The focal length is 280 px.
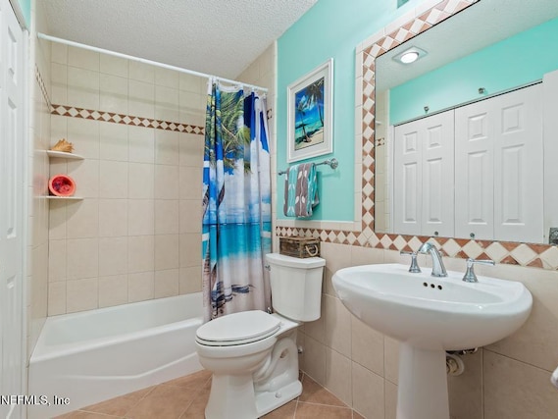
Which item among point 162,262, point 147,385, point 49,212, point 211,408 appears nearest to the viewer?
point 211,408

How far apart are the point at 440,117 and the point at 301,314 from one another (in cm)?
123

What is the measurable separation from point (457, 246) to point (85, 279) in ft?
8.33

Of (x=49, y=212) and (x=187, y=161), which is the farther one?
(x=187, y=161)

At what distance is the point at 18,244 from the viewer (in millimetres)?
1343

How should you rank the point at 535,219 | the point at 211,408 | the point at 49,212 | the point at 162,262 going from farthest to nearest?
the point at 162,262, the point at 49,212, the point at 211,408, the point at 535,219

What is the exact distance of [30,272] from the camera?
146cm

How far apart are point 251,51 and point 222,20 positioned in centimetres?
44

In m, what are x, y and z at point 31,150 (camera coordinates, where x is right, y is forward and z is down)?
(-1.30, 1.45, -0.31)

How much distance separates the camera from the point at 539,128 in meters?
0.93

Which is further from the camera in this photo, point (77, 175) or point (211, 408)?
point (77, 175)

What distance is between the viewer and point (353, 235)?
1550 mm

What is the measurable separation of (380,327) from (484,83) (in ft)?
3.23

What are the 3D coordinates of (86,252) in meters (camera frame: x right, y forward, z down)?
(-1.54, 2.22, 0.35)

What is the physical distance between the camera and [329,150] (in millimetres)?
1714

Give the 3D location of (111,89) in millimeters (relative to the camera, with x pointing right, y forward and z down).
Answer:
(-1422, 2347, -1014)

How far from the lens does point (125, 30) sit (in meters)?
2.04

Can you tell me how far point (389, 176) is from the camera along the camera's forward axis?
4.58 ft

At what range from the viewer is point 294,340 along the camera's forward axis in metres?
1.77

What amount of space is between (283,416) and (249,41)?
2546 millimetres

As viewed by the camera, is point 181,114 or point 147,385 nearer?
point 147,385

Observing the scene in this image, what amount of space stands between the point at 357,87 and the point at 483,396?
1480mm

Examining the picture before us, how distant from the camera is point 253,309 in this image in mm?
2079
